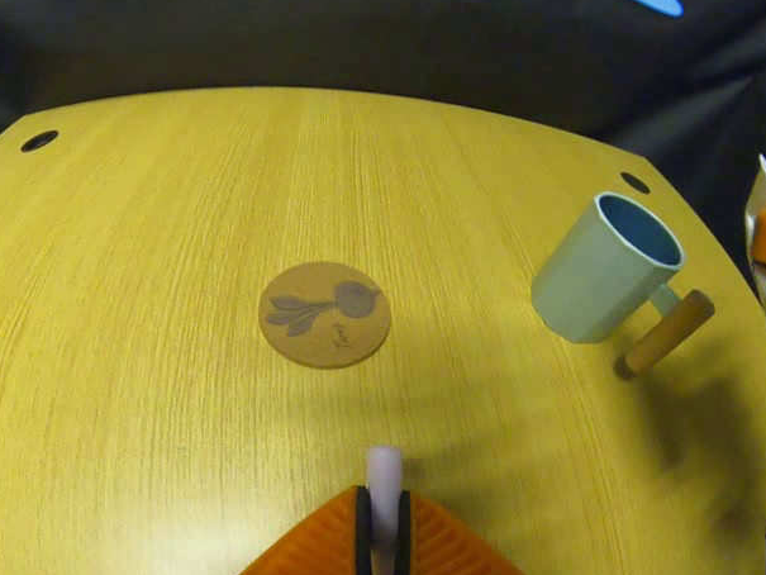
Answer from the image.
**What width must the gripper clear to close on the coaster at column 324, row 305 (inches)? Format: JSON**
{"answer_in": 3.3}

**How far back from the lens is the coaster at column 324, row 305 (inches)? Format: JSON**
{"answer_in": 10.0}

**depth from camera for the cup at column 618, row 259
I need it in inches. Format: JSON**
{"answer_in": 8.3}

